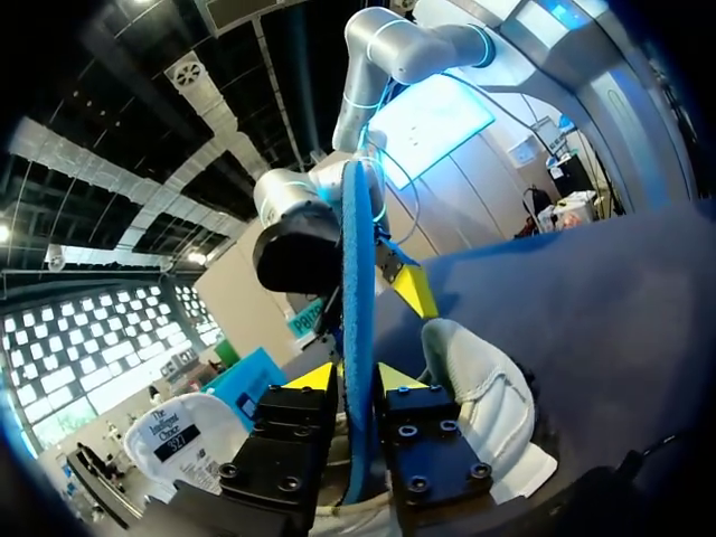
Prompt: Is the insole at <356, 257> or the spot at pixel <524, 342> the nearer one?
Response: the insole at <356, 257>

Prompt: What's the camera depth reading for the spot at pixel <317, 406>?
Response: about 3.0 inches

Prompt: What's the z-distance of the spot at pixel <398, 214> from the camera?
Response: about 83.6 inches

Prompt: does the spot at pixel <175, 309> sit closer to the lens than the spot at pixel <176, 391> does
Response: no

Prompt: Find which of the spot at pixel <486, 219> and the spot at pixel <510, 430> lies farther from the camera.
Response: the spot at pixel <486, 219>

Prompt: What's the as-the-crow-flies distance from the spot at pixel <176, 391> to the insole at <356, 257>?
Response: about 167.0 inches

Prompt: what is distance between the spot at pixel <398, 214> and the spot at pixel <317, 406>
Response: about 85.6 inches

